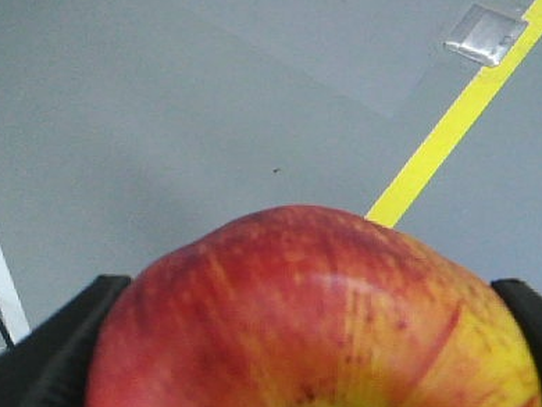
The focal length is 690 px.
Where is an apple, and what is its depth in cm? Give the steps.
Pixel: (302, 361)
Edge pixels: (93, 358), (530, 358)
Apparent size = 530 - 93 = 437 px
True size ≈ 6.1 cm
Depth = focal length · true size / apparent size = 690 · 6.1 / 437 = 9.6 cm
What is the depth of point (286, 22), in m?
1.55
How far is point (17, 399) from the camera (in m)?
0.08
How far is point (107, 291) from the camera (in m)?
0.11
